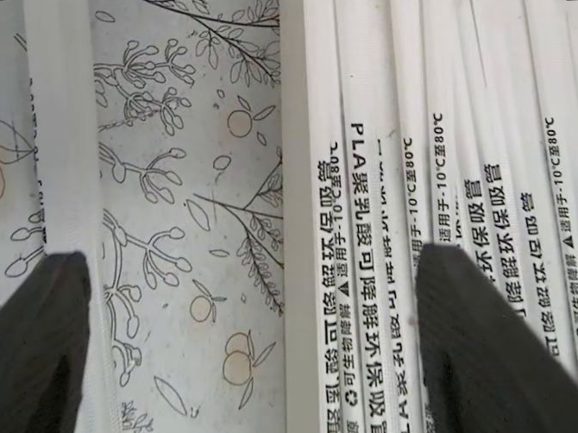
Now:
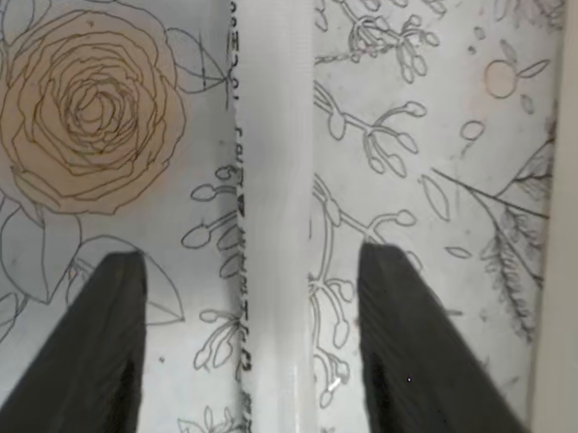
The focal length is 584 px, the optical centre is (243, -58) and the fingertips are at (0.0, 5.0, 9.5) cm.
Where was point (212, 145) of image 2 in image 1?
[25, 198]
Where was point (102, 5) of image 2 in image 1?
out of view
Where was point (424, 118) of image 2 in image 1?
[185, 158]
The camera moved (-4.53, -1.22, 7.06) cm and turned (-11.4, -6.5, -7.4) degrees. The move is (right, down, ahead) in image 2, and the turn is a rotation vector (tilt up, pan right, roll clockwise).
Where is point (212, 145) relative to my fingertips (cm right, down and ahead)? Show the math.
Match in image 1: (25, 198)
Lens distortion: small
With the camera's turn undone = (25, 198) rotated by (11.4, 6.5, 7.4) degrees = (87, 40)
Parallax in x = 87 - 212 = -125 px
Pixels from centre = 87 - 243 = -156 px
Depth = (focal length · move right - pixels from centre · move ahead) / parallax = (584 · (-4.53) - (-156) · 7.06) / (-125) = (-2645.52 - (-1101.36)) / (-125) = -1544.16 / (-125) = 12.4 cm
Right of the camera ≈ -0.7 cm
Down from the camera ≈ 4.0 cm
From the fingertips = (right, down, depth) - fingertips = (-0.7, 4.0, 12.4) - (0.0, 5.0, 9.5) = (-0.7, -1.0, 2.9) cm
If I closed now, would that point be between the fingertips? no
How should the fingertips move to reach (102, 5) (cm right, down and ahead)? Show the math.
Match in image 1: out of view, so can't triangulate
Depth by eye ≈ 12.0 cm
Right of the camera = (x - centre x) · depth / focal length = (102 - 243) · 12.0 / 584 = -2.9 cm
Down from the camera = (y - centre y) · depth / focal length = (5 - (-58)) · 12.0 / 584 = 1.3 cm
From the fingertips = (right, down, depth) - fingertips = (-2.9, 1.3, 12.0) - (0.0, 5.0, 9.5) = (-2.9, -3.7, 2.5) cm
If I closed now, would that point be between the fingertips? no
